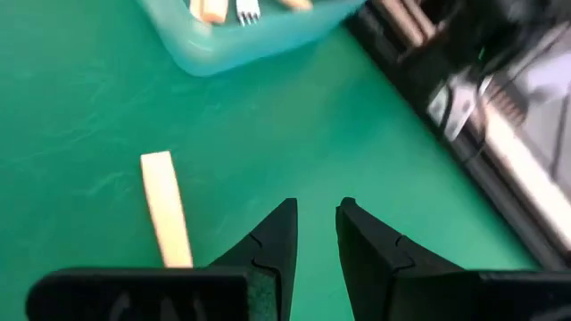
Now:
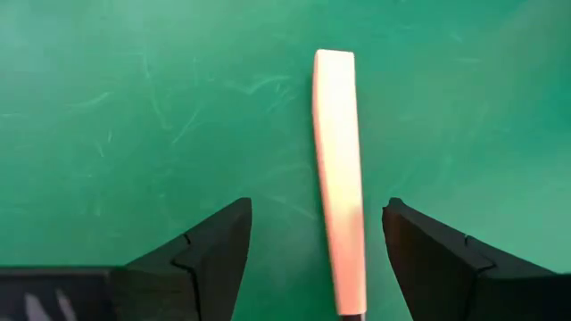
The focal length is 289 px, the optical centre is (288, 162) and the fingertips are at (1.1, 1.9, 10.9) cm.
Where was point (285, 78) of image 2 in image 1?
[122, 175]
